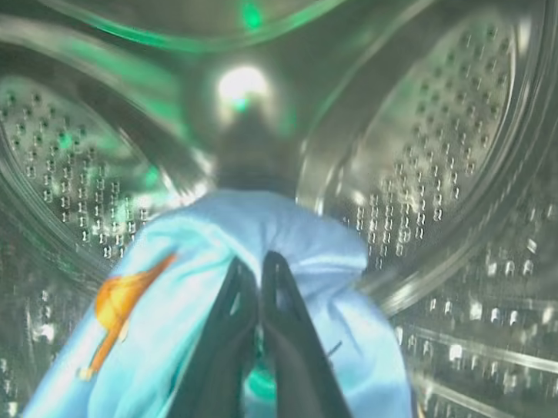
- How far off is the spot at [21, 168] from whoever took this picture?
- Around 32.2 centimetres.
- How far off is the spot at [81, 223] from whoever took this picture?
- Around 34.9 centimetres.
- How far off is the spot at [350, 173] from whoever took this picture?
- Around 33.5 centimetres.
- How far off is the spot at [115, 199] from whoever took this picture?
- Around 34.2 centimetres.
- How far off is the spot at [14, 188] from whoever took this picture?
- Around 32.7 centimetres.
